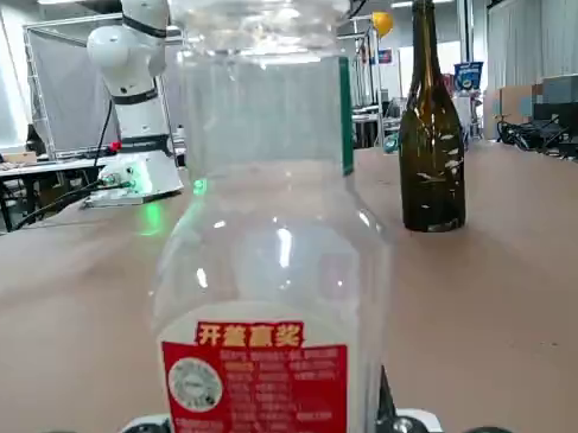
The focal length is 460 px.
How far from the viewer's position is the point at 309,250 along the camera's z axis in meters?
0.103

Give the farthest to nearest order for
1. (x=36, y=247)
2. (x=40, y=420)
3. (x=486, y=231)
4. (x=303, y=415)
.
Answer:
(x=36, y=247) → (x=486, y=231) → (x=40, y=420) → (x=303, y=415)

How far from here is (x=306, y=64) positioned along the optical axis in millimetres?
103

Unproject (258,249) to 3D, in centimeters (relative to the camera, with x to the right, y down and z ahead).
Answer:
(-0.7, 0.7, 10.1)

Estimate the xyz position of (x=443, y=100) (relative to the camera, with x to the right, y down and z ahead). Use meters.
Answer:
(0.199, -0.150, 0.580)

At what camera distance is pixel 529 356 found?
29.7 centimetres

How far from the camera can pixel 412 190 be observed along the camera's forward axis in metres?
0.608

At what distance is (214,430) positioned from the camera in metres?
0.104

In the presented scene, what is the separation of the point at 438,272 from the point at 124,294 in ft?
1.110

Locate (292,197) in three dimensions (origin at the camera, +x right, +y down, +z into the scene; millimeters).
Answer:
(1, -4, 105)

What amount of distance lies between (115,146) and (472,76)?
3.425ft

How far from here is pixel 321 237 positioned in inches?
4.13

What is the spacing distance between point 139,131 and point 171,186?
149 millimetres

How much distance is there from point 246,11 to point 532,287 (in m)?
0.389

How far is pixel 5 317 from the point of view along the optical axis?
0.492m

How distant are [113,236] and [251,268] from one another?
760 millimetres

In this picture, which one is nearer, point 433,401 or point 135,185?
point 433,401

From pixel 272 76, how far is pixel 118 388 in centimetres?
29.8

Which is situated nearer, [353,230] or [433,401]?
[353,230]

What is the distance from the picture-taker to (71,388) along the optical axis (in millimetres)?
338

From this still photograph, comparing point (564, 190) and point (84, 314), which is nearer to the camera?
point (84, 314)

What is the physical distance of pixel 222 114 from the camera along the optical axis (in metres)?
0.103

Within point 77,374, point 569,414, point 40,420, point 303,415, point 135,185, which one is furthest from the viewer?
point 135,185
